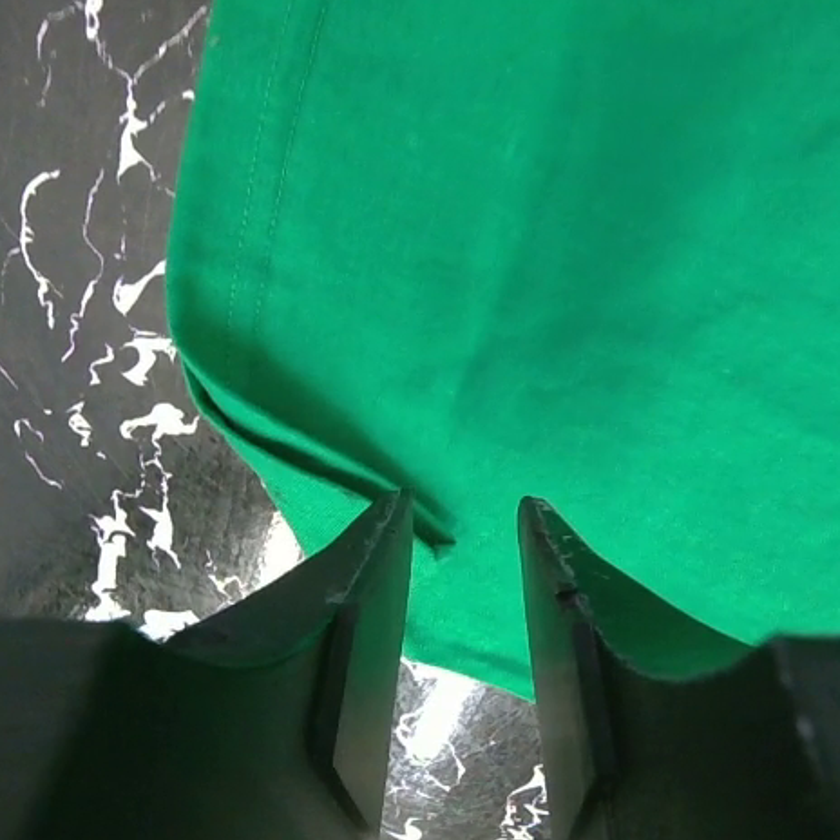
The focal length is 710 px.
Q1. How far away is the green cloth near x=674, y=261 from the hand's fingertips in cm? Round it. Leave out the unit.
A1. 7

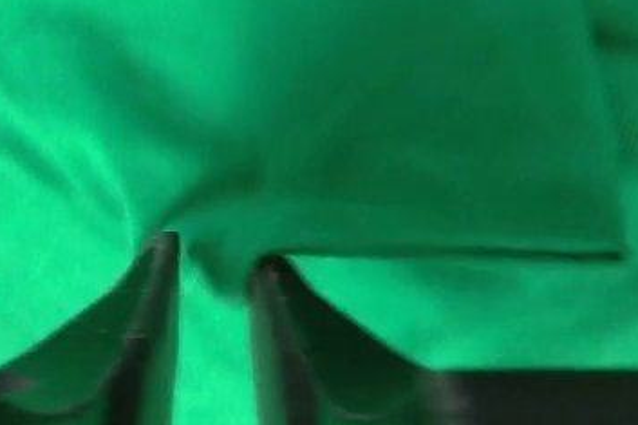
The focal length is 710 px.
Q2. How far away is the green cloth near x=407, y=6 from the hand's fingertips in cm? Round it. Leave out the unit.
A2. 6

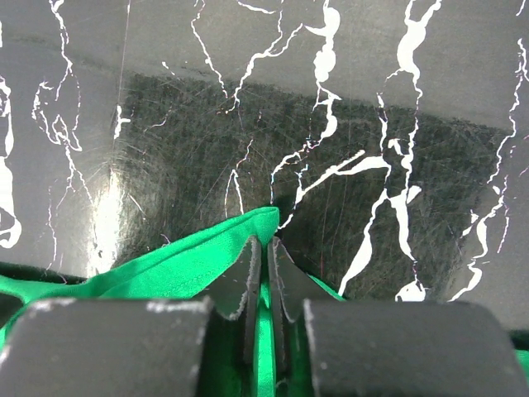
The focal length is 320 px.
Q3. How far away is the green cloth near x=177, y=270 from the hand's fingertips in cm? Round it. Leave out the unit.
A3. 5

